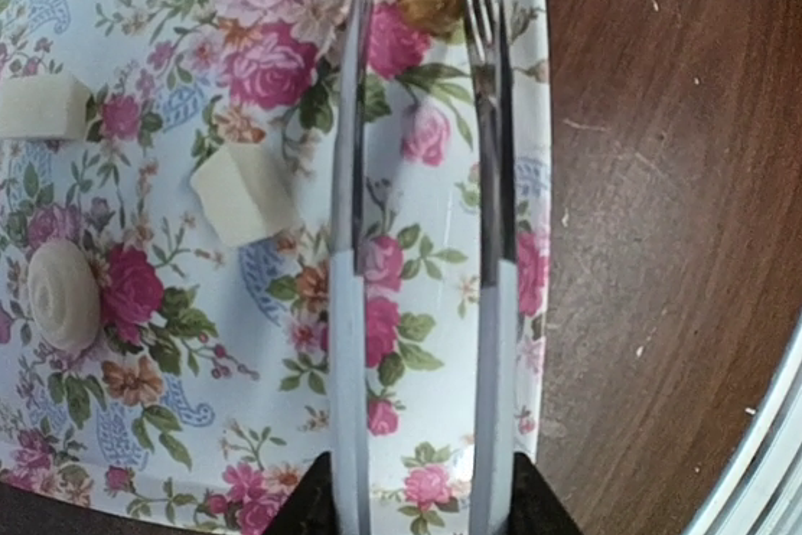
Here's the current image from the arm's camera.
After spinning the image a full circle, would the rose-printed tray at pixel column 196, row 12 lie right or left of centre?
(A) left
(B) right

A

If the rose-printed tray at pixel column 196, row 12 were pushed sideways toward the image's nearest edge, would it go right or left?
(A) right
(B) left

B

